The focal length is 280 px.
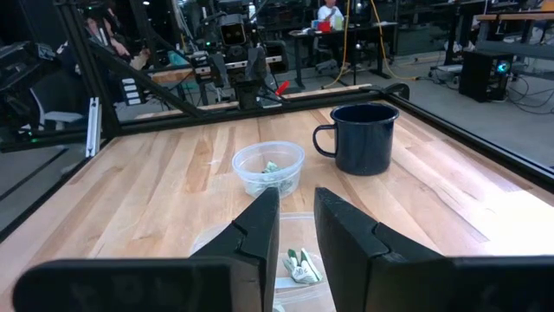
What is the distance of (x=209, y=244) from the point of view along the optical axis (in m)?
0.07

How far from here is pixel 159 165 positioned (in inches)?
21.92

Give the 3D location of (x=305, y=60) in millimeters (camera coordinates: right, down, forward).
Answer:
(444, -1410, 4143)

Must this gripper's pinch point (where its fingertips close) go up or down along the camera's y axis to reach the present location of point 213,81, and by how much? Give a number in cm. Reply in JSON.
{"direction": "up", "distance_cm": 16.4}

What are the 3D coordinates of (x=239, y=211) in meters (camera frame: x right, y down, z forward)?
(-0.050, 0.077, 0.390)

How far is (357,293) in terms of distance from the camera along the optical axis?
6.8 cm

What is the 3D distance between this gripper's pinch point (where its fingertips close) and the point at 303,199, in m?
0.29

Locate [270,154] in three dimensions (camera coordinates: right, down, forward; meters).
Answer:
(-0.009, -0.002, 0.459)

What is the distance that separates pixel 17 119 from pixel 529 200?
106.7cm

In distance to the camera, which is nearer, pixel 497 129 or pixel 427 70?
pixel 497 129

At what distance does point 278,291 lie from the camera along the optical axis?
268 millimetres

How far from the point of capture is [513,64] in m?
2.88

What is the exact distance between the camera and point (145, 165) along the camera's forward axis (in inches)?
22.19

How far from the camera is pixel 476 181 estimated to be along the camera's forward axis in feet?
1.29

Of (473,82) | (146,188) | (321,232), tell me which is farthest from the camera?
(473,82)

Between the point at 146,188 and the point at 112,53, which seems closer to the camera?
the point at 146,188

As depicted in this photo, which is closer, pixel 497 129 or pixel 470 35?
pixel 497 129

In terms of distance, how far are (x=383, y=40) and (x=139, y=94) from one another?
328.8cm

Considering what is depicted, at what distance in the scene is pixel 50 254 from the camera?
1.157 feet

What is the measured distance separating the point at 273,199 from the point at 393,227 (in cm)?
28.3

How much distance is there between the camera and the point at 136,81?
703 millimetres

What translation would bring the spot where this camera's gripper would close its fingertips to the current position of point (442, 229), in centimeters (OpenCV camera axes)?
(18.0, 6.5, 20.9)

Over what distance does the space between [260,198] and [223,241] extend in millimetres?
31

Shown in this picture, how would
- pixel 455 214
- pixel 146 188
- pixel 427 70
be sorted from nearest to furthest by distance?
pixel 455 214 < pixel 146 188 < pixel 427 70

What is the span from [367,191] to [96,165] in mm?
540

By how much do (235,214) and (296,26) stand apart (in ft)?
12.89

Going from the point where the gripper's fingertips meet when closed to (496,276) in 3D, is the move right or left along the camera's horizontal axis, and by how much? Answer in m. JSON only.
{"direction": "right", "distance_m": 0.017}
